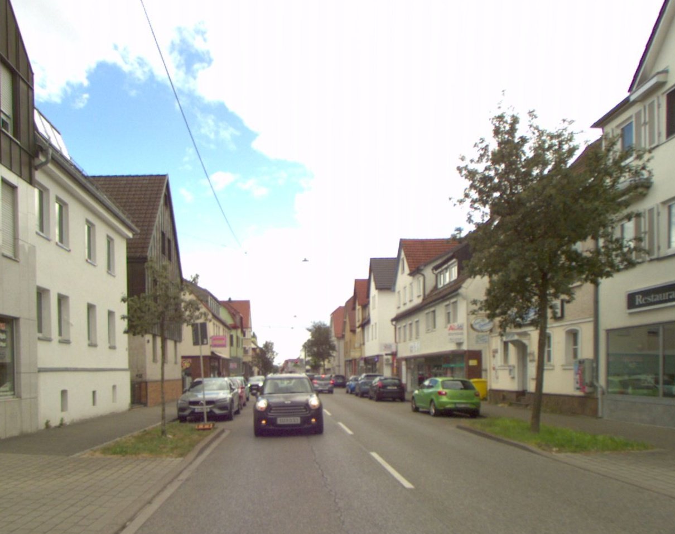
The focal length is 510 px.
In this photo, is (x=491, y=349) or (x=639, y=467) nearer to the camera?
(x=639, y=467)

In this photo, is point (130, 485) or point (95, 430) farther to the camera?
point (95, 430)

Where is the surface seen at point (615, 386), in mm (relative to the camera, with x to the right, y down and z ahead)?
(7915, 3529, 15164)

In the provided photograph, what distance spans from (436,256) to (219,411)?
27.4 metres

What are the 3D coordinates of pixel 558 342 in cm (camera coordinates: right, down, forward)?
(752, 275, 1833)

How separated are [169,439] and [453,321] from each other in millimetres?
20614

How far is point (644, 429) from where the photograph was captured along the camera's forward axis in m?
13.5

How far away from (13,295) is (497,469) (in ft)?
36.3

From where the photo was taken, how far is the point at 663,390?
43.1 feet

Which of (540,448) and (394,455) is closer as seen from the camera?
(394,455)

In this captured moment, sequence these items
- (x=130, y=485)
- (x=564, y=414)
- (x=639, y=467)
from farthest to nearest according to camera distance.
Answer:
(x=564, y=414) > (x=639, y=467) > (x=130, y=485)

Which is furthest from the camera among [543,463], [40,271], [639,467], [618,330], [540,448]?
[618,330]

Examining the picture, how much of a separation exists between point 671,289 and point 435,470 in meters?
8.69

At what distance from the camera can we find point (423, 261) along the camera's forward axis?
39.8m

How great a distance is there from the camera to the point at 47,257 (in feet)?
43.9

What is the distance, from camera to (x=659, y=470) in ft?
27.8

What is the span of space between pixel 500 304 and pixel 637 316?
416 cm

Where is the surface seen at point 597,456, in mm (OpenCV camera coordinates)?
(4912, 3622, 9706)

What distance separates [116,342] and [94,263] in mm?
3187

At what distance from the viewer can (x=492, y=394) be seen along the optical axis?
2295cm

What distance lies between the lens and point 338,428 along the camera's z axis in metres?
14.3

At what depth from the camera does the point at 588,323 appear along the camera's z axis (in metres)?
16.7

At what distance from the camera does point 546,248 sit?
39.3 ft
